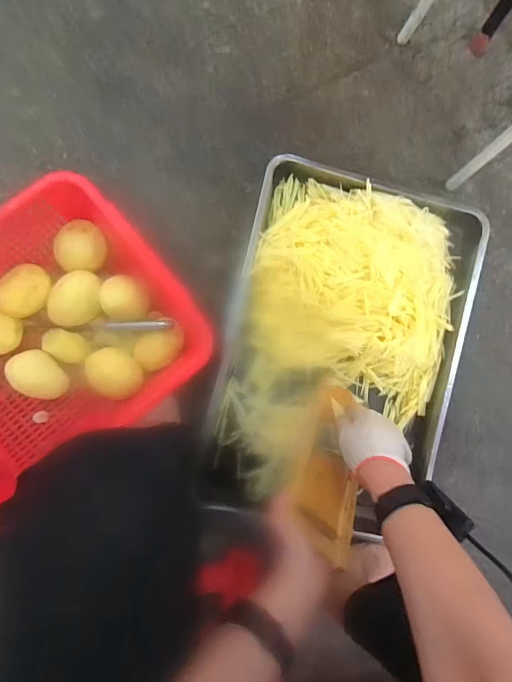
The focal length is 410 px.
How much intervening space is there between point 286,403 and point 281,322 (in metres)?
0.132

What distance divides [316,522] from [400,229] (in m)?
0.453

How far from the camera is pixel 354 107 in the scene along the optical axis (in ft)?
2.301

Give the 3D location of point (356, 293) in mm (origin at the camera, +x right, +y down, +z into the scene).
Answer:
(157, -73, 635)

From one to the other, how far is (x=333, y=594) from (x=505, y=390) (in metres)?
0.448

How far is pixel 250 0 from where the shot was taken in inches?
26.63

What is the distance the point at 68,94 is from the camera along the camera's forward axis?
2.057ft

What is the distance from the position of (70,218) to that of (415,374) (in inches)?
22.95

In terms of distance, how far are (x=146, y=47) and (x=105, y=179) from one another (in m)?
0.225

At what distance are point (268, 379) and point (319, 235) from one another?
0.791 feet

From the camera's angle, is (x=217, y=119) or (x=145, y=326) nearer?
(x=145, y=326)

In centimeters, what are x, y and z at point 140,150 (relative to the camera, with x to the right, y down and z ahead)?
(-18.4, -30.3, 64.9)

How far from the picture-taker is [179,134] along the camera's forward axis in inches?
25.92

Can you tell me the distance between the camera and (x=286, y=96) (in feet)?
2.250

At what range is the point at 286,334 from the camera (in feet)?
2.131

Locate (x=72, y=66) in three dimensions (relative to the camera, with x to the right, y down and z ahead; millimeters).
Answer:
(-283, -423, 627)

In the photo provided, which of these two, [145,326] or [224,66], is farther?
[224,66]

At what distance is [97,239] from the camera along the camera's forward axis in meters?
0.598

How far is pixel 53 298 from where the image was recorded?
0.587 metres

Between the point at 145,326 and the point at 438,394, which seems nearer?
the point at 145,326

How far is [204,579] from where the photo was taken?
59.5cm
